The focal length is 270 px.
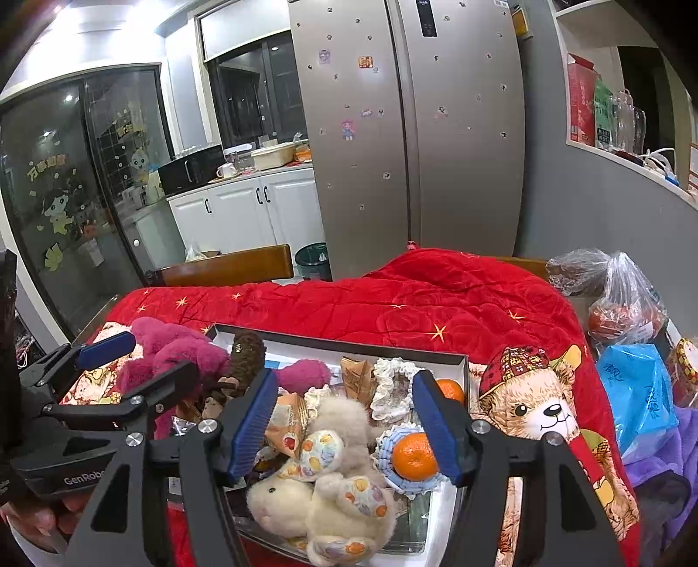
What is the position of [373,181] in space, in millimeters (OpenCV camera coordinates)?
(121, -487, 1010)

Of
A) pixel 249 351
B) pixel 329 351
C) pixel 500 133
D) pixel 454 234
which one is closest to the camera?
pixel 249 351

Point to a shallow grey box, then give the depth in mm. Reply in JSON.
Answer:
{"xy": [461, 365], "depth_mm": 241}

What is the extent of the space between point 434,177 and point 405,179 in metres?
0.120

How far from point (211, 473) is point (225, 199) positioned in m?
1.861

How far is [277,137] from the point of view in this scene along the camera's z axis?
1.665m

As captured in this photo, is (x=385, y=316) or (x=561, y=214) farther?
(x=561, y=214)

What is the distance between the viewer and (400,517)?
0.156 metres

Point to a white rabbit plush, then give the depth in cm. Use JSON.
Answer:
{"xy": [331, 488], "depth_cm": 13.4}

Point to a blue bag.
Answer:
(641, 384)

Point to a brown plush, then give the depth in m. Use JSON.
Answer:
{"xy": [248, 349], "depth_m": 0.214}

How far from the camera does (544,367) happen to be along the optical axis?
22.3cm

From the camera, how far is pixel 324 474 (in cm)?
14.2

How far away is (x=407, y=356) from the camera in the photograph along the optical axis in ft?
0.853

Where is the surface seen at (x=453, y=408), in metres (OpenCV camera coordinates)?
(0.040, 0.039, 0.086)

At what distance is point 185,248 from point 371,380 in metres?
2.438

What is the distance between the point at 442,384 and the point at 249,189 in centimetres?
167.5

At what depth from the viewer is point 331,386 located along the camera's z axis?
0.269 metres

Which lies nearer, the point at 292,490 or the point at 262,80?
the point at 292,490

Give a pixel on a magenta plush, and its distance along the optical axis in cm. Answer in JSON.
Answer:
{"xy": [174, 349], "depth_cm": 19.1}

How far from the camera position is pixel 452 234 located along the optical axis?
1073 millimetres

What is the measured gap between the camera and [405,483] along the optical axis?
16.8cm
